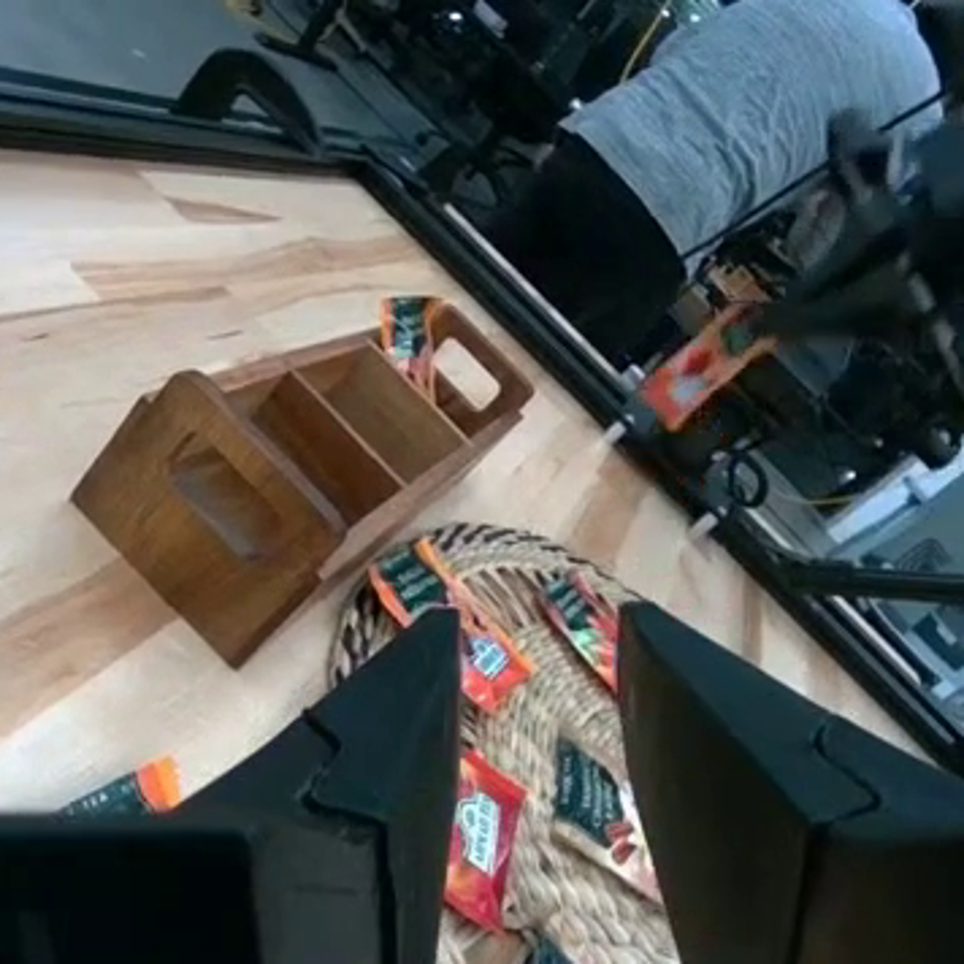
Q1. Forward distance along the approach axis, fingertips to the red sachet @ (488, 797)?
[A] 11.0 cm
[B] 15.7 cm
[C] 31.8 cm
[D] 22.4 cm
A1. [B]

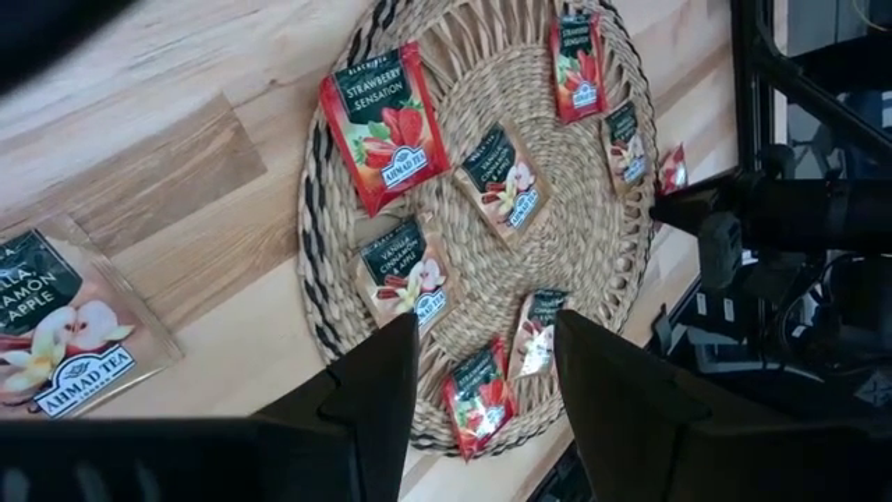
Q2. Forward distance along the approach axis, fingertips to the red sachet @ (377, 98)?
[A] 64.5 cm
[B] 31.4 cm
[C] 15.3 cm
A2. [C]

